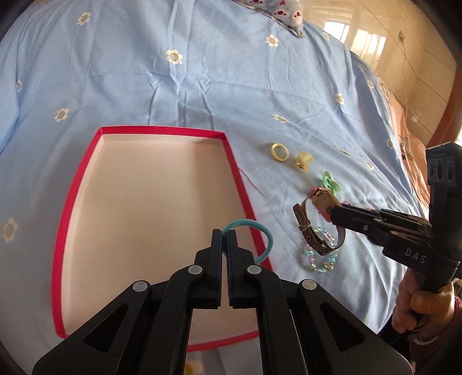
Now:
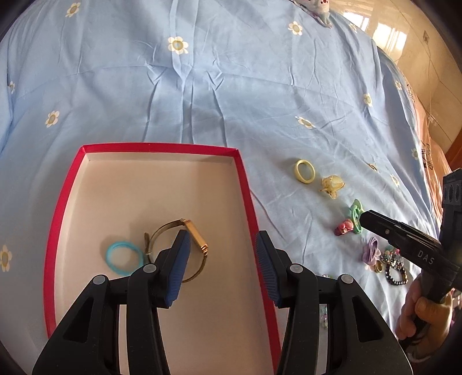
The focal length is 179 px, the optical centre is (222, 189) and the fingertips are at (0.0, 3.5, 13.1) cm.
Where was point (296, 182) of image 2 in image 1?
[272, 160]
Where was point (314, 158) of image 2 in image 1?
[286, 142]
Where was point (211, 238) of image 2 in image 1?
[207, 199]
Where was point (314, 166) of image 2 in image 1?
[287, 148]
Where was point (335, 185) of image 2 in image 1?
[306, 160]
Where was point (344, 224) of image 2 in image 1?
[316, 189]
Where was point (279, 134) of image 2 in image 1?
[257, 126]
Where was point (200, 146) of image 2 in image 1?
[196, 130]
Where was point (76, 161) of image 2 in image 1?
[95, 140]
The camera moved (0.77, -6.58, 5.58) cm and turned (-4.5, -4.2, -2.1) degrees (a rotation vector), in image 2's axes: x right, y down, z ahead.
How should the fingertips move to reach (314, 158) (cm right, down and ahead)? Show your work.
Match in image 1: (286, 142)
Lens distortion: large, but it has little effect on this depth
Corrected for the turn = (286, 142) rotated by (4.5, 4.2, 2.1) degrees = (305, 128)
Shift in y = 128 - 158 = -30 px
Pixels from centre = 128 - 189 = -61 px
Depth = (focal length * move down - pixels from centre * move ahead) / shift = (179 * (-6.58) - (-61) * 5.58) / (-30) = (-1177.82 - (-340.38)) / (-30) = -837.44 / (-30) = 27.9 cm
Right of the camera ≈ 15.9 cm
Down from the camera ≈ -5.4 cm
Offset = (right, down, depth) - fingertips = (15.9, -5.4, 27.9) - (0.0, 3.5, 13.1) = (15.9, -8.9, 14.8) cm
Would closing now pinch that exact spot? no
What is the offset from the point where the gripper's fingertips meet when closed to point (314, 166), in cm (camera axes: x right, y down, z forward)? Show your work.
Match in image 1: (287, 148)
Lens distortion: large, but it has little effect on this depth
Corrected for the turn = (287, 148) rotated by (4.5, 4.2, 2.1) degrees = (306, 134)
Shift in y = 134 - 166 = -32 px
Pixels from centre = 134 - 189 = -55 px
Depth = (focal length * move down - pixels from centre * move ahead) / shift = (179 * (-6.58) - (-55) * 5.58) / (-32) = (-1177.82 - (-306.9)) / (-32) = -870.92 / (-32) = 27.2 cm
Right of the camera ≈ 15.5 cm
Down from the camera ≈ -4.0 cm
Offset = (right, down, depth) - fingertips = (15.5, -4.0, 27.2) - (0.0, 3.5, 13.1) = (15.5, -7.5, 14.1) cm
Would closing now pinch that exact spot? no
